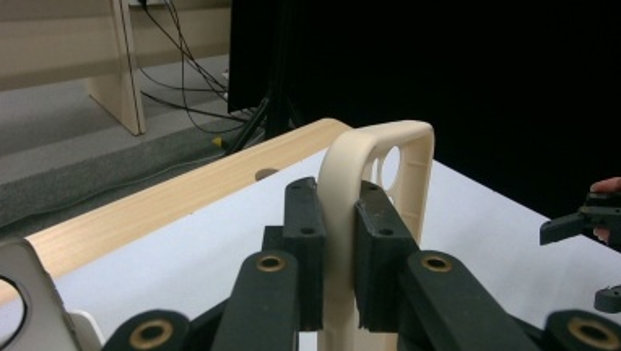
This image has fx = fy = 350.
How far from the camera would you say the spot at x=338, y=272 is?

9.4cm

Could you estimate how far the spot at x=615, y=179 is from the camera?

33.9cm

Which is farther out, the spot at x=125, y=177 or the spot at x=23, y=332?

the spot at x=125, y=177

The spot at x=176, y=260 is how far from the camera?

37.8cm

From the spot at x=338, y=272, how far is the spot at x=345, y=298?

0.8cm

